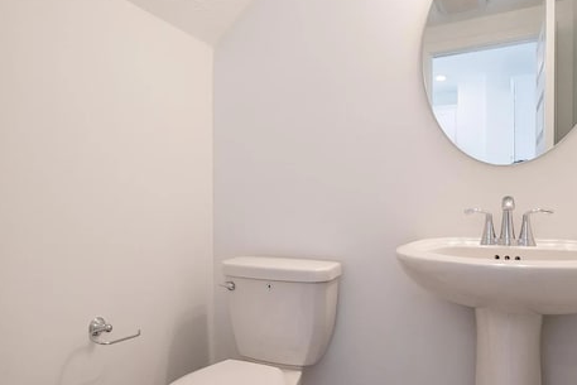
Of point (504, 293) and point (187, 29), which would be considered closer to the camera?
point (504, 293)

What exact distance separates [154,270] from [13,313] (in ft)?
1.63

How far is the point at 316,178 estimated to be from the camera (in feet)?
5.16

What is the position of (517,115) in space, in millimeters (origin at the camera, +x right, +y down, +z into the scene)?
(727, -244, 1294)

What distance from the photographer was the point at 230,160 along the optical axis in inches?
69.5

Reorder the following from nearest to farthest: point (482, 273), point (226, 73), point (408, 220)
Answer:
point (482, 273), point (408, 220), point (226, 73)

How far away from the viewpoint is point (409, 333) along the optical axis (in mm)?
1402

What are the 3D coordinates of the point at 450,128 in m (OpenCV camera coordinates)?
(0.54, -0.21, 1.37)

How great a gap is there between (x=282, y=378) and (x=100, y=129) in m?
0.96

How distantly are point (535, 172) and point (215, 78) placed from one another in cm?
129

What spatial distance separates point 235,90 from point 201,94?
0.14 metres

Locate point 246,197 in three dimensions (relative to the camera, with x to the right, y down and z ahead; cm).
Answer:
(-18, 2, 173)

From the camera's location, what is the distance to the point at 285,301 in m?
1.40

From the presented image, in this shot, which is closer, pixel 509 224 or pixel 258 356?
pixel 509 224

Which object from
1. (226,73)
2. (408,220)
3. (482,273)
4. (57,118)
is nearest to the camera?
(482,273)

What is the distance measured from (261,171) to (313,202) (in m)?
0.27

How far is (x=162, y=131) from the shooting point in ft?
5.07

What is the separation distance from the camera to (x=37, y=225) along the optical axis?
3.68 feet

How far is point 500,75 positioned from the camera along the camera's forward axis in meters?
1.34

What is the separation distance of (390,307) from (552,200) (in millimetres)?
621

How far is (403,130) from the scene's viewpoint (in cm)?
144

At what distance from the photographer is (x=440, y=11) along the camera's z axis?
1.40 m

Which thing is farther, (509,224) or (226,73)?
(226,73)
